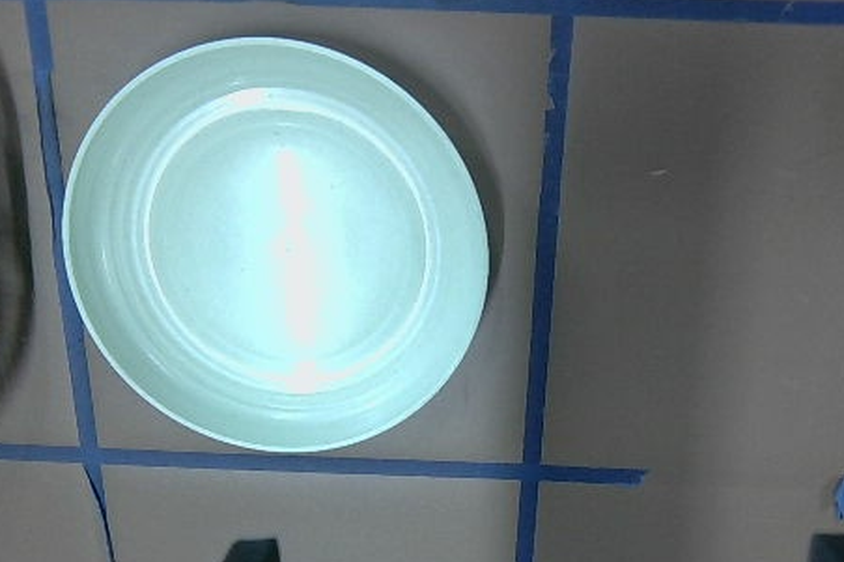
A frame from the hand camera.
**Question:** Would the plate @ (275, 252) get closer to the centre if the camera's view shifted left?
1. yes
2. no
**Answer:** 1

**Question:** After a top-bottom mirror of this image, would the part of the plate @ (275, 252) sit in the right or left half?
1. right
2. left
**Answer:** 2

